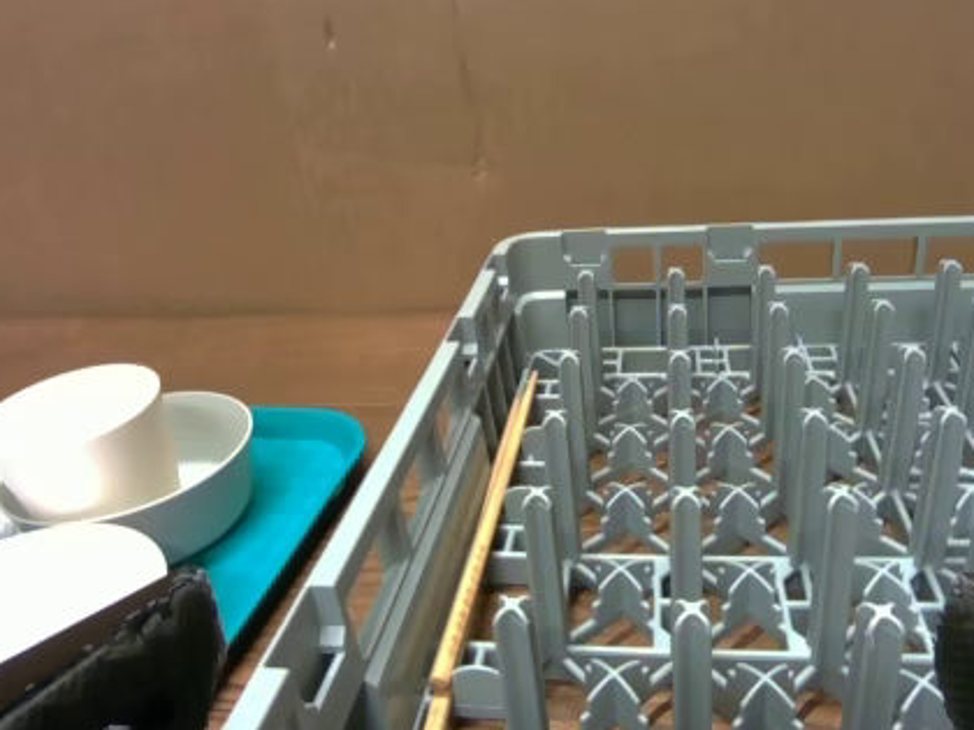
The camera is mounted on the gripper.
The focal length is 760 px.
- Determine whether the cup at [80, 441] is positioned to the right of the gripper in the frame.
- No
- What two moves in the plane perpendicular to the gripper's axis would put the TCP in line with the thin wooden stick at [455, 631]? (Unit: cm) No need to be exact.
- Move 5 cm to the left and 15 cm down.
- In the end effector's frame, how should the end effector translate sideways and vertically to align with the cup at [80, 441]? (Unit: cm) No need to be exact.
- The in-plane displacement from the gripper axis to the cup at [80, 441] amounts to 22 cm to the left and 11 cm down.
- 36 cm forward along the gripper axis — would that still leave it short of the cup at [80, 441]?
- No
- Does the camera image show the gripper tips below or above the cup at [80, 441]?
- In the camera image, the gripper tips are below the cup at [80, 441].
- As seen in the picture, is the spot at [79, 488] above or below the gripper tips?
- The spot at [79, 488] appears above the gripper tips in the picture.
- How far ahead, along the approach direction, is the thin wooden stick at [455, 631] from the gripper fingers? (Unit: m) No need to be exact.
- 0.14 m along the approach axis.
